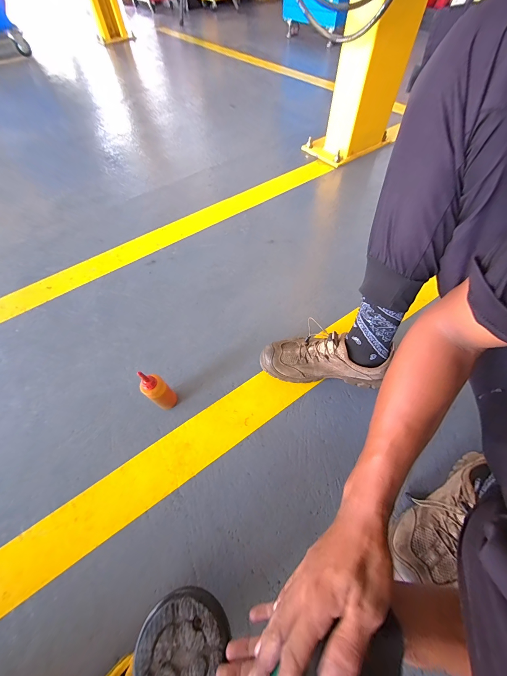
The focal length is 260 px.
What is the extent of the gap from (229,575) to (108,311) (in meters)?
0.684

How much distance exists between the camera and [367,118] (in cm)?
106.7

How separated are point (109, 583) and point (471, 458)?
0.683m

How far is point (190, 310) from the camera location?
2.361 feet

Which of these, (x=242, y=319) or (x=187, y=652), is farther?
(x=242, y=319)

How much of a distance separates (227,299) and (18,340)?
0.587 m

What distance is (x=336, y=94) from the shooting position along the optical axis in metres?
1.007

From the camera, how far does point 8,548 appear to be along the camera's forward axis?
1.522 ft

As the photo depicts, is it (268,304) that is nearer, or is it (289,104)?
(268,304)

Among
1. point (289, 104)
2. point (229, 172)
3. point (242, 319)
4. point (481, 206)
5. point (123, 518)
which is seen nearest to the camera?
point (481, 206)

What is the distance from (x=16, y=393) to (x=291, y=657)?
0.751 metres

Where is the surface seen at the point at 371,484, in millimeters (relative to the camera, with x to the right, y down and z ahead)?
(129, 161, 282)

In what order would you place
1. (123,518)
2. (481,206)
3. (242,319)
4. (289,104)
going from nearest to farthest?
1. (481,206)
2. (123,518)
3. (242,319)
4. (289,104)

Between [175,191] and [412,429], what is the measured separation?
3.628ft

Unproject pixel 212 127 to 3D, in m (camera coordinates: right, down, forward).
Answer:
(-0.217, -1.091, 1.344)

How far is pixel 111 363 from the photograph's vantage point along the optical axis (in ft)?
2.138

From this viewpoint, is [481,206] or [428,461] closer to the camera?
[481,206]

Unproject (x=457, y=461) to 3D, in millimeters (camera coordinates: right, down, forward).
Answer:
(393, 239, 500)

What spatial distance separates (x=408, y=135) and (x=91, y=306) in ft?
2.637

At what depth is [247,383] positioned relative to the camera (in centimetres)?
60.4

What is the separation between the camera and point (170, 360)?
0.641 m

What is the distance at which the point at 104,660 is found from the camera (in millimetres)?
380

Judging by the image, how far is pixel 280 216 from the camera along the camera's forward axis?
3.051ft
